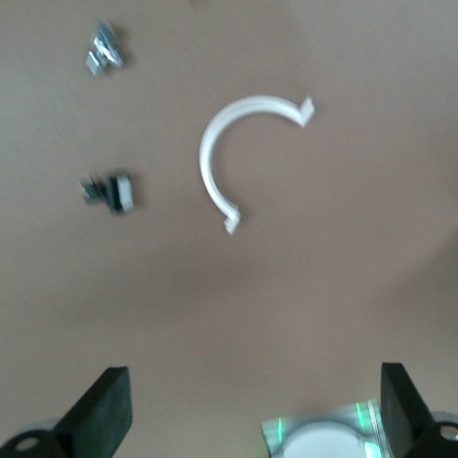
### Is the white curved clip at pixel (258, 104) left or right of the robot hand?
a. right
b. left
b

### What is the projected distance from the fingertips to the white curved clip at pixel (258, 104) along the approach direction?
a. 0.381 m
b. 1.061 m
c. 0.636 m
a

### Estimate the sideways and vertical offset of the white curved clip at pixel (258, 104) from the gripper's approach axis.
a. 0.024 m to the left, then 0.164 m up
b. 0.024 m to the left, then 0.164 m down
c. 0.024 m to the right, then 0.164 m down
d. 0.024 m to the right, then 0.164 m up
a

